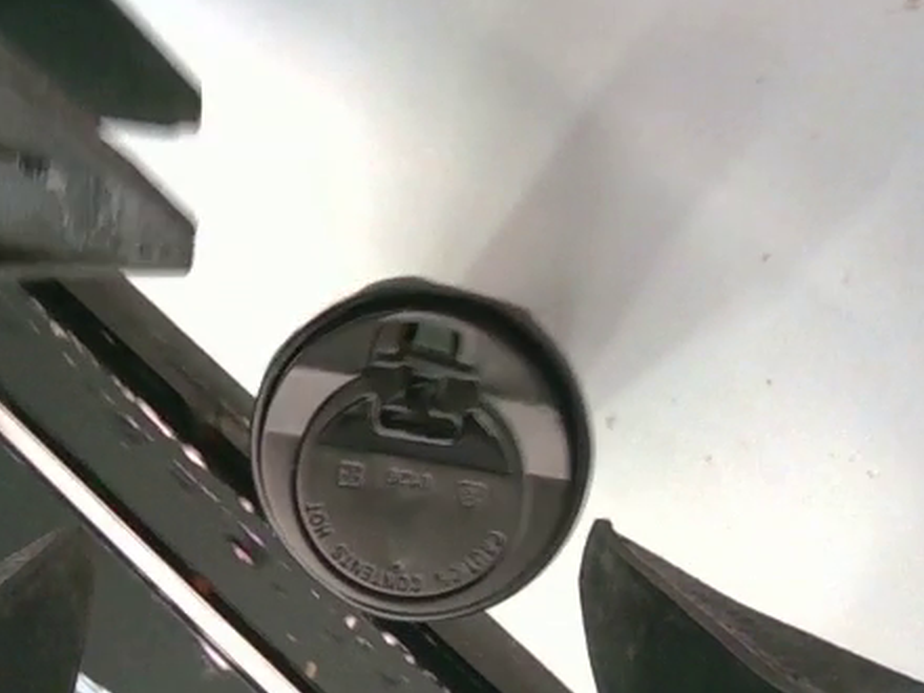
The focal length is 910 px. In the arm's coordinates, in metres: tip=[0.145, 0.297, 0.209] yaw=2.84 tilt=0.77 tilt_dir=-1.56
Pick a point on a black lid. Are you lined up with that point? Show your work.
Black lid: at (418, 450)
Spot straight below the gripper: (430, 459)
Gap right in the picture ≈ -0.004 m
Gap up in the picture ≈ 0.002 m
Picture right, in the arm's axes = (cos(yaw), sin(yaw)) = (cos(2.84), sin(2.84)) = (-0.955, 0.297)
Picture up, in the arm's axes = (-sin(yaw), cos(yaw)) = (-0.297, -0.955)
Move = gap right × picture right + gap up × picture up = -0.004 × (-0.955, 0.297) + 0.002 × (-0.297, -0.955) = (0.003, -0.003) m
Target = tip + move = (0.145, 0.297) + (0.003, -0.003) = (0.148, 0.294) m
Length of the move = √(0.003² + (-0.003)²) = 0.004 m
Lined up (within 0.02 m)? 0.004 < 0.02, so yes
